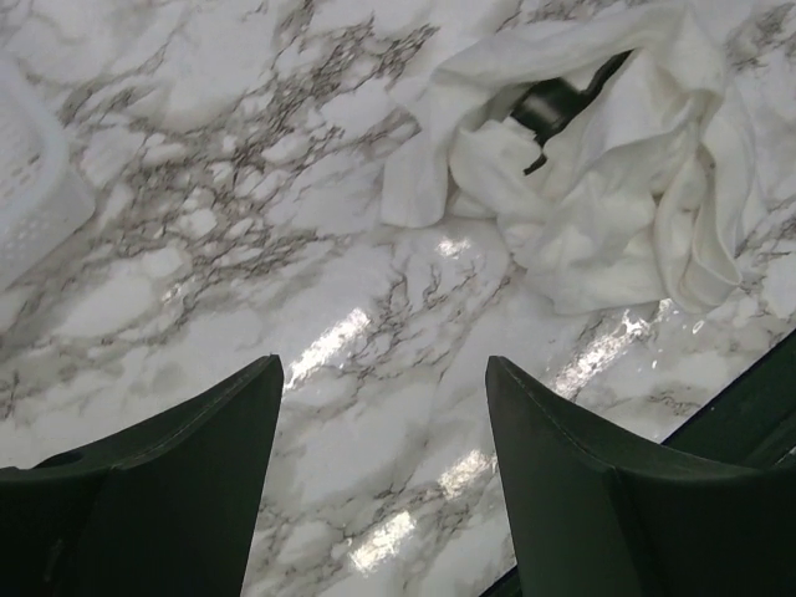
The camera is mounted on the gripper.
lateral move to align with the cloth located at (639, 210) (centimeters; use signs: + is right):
17.1
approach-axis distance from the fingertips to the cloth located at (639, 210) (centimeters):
18.2
